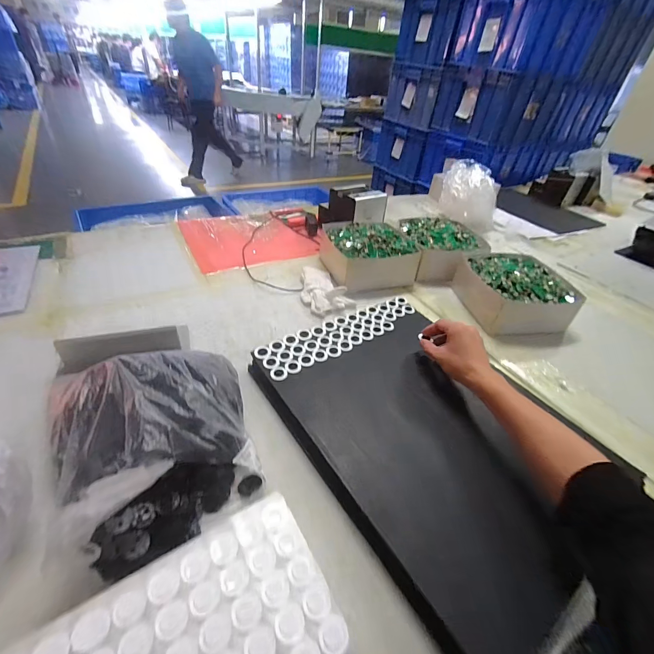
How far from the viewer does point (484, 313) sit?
73.8cm

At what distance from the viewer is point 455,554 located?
0.37m

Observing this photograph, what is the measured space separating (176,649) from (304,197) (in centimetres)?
171.6

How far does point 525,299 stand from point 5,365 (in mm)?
961

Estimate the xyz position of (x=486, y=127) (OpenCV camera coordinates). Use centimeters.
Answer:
(75.8, -95.1, 158.2)

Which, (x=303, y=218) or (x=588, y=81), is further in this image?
(x=588, y=81)

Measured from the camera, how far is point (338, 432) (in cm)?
46.7

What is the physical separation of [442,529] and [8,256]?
1042 millimetres

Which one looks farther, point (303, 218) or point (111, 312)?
point (303, 218)

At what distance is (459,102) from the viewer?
1.65 meters

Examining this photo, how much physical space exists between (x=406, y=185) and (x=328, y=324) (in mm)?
1767

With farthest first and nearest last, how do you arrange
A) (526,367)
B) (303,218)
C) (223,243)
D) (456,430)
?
(303,218), (223,243), (526,367), (456,430)

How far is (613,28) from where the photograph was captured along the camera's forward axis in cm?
155.2

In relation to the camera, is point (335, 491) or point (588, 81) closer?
point (335, 491)

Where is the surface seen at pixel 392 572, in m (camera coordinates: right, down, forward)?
(0.072, 0.270, 0.365)

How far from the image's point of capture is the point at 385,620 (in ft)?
1.11

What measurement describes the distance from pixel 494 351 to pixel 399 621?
0.53 m

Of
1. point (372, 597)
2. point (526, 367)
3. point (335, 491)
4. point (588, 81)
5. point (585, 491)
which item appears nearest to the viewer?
point (585, 491)

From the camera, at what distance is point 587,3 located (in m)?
1.40

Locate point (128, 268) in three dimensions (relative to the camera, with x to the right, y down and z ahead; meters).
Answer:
(-0.498, -0.147, 0.833)

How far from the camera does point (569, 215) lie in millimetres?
1551

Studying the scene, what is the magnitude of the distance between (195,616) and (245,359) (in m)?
0.36

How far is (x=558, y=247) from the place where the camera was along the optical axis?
1.13 meters
